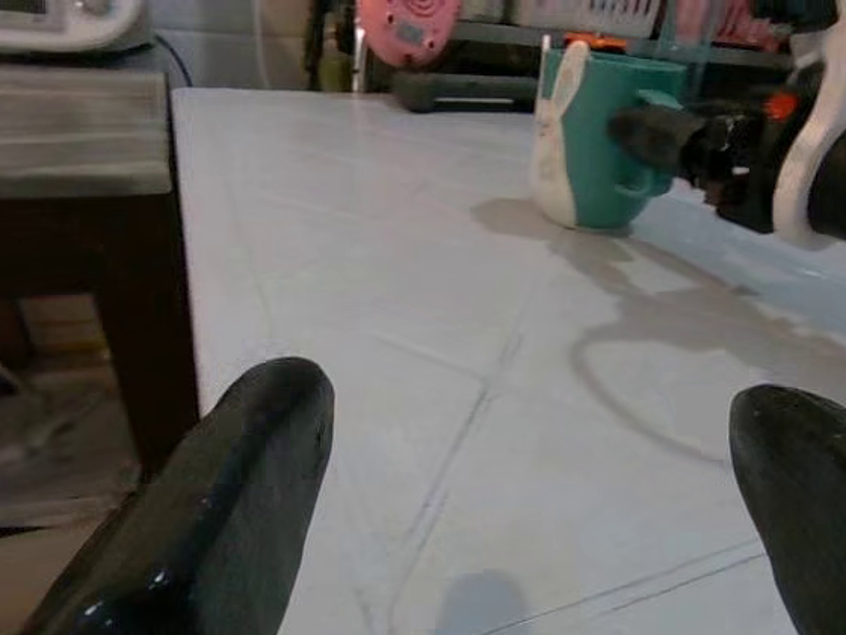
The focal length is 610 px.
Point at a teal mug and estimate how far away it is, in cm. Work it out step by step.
Pixel: (589, 185)
Edge pixels: (592, 228), (615, 55)
Size in pixels = sqrt((615 - 592)^2 + (228 - 55)^2) = 175 px
Real size: about 9.5 cm
Distance from the camera = focal length * real size / size in pixels = 610 * 9.5 / 175 = 33.1 cm
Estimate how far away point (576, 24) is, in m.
0.829
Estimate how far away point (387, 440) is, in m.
0.192
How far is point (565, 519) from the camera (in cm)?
17.0
